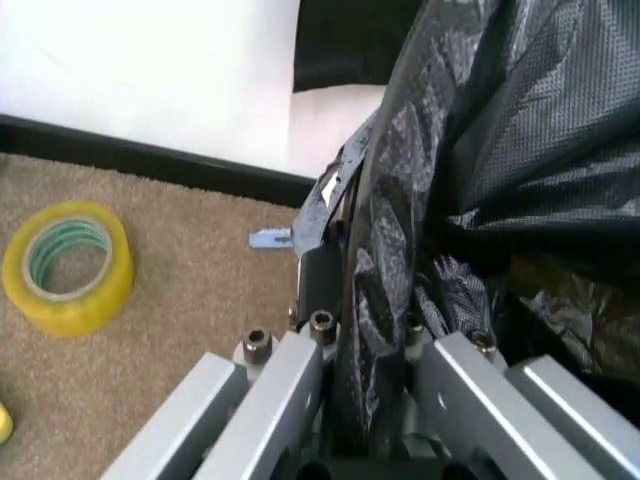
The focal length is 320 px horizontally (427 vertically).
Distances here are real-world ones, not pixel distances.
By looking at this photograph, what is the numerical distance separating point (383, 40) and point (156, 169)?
348 mm

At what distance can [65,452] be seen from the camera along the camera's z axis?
0.329 m

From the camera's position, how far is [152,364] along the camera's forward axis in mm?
387

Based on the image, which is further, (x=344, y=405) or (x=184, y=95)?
(x=184, y=95)

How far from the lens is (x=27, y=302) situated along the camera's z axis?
0.340m

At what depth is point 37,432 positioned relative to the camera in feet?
1.081

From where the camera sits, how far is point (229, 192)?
20.32 inches

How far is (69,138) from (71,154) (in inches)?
0.90

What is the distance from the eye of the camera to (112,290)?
0.377 metres

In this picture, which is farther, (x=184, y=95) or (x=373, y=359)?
(x=184, y=95)

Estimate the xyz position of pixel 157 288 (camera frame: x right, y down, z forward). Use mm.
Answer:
(-214, 47, 427)

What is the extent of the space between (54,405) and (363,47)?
43.6 cm

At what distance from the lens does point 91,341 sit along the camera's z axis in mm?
379

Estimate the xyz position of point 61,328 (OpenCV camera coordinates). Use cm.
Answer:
(-28.9, 7.3, 35.9)

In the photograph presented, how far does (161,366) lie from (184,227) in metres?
0.155

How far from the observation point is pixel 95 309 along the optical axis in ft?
1.200

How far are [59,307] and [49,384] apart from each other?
6.5 cm

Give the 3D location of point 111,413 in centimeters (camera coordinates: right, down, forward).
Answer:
(-23.0, 14.3, 35.5)

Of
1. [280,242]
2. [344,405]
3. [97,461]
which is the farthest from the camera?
[280,242]

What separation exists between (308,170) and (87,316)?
31.8 cm

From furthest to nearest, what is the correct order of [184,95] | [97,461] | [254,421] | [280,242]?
[280,242] > [184,95] > [97,461] > [254,421]

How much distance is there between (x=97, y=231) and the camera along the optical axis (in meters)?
0.402
